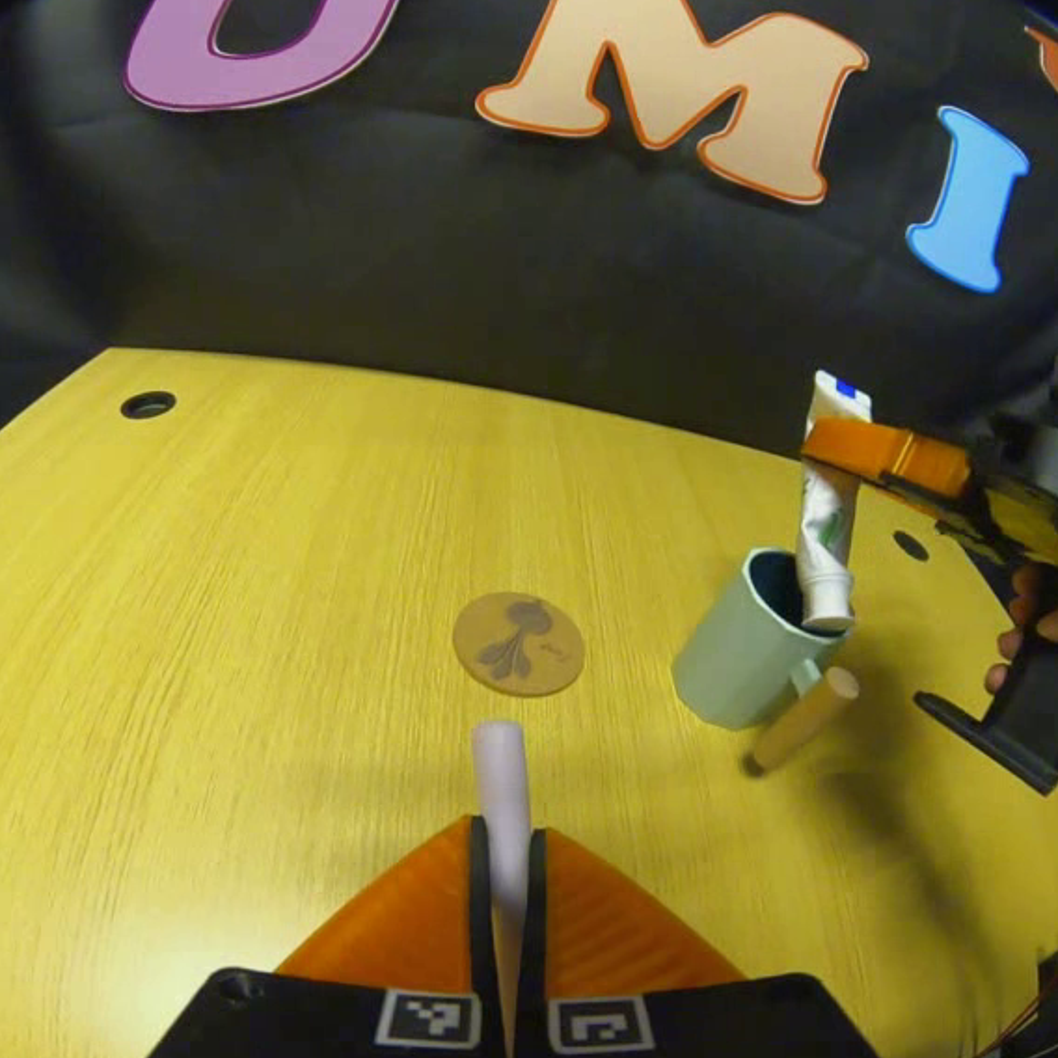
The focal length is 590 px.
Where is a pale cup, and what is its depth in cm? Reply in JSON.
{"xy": [751, 647], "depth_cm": 30.7}
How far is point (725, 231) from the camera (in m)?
0.454
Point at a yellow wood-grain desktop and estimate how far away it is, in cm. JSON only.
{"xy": [110, 690], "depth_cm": 27.3}
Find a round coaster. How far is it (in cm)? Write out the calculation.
Position in the image: (520, 641)
Edge pixels: (453, 645), (585, 645)
Apparent span = 585 - 453 = 132 px
Physical span: about 8.8 cm
Distance = focal length * physical span / apparent span = 590 * 8.8 / 132 = 39.3 cm
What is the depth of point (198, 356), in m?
0.547
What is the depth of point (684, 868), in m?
0.279
